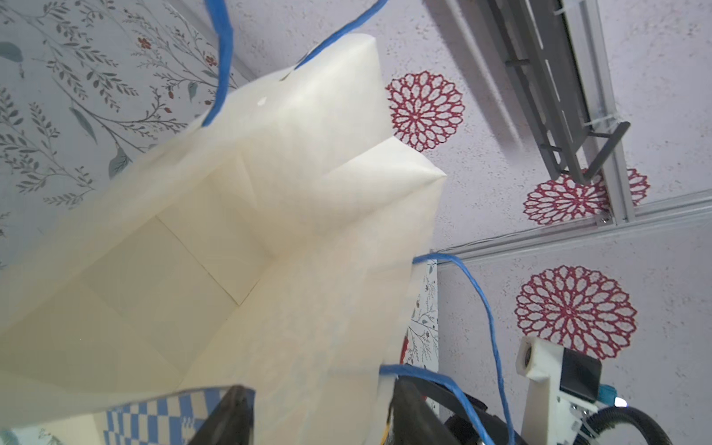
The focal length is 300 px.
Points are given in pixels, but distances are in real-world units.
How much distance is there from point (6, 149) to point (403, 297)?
364 mm

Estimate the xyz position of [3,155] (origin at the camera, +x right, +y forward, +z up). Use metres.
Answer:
(-0.317, 0.235, 0.057)

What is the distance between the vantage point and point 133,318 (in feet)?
0.94

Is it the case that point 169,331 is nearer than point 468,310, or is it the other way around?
point 169,331

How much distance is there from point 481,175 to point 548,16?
32.4 centimetres

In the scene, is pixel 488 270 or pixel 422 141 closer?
pixel 422 141

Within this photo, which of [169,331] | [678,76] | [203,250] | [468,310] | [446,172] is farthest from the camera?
[468,310]

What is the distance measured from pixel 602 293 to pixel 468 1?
61.4 centimetres

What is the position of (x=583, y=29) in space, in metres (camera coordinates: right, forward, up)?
(0.281, 0.411, 0.224)

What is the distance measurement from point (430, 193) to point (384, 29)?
1.087ft

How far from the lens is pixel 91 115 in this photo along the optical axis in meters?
0.30

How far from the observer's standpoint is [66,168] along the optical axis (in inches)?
10.58

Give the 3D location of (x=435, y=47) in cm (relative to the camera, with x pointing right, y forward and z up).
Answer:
(11.9, 48.2, 25.3)

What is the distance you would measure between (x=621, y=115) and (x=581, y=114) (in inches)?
3.56

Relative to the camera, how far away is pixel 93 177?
0.935ft

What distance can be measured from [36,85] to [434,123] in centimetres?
56.9

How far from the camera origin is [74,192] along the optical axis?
26.9cm

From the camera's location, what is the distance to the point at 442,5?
17.17 inches

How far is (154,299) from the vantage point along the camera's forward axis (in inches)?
12.09

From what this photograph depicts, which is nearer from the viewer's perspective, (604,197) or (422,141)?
(422,141)

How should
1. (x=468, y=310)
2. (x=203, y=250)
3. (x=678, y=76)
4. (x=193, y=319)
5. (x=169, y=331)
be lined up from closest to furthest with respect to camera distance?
(x=169, y=331)
(x=193, y=319)
(x=203, y=250)
(x=678, y=76)
(x=468, y=310)

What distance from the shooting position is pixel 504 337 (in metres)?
0.76

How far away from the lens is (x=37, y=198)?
24.6 centimetres
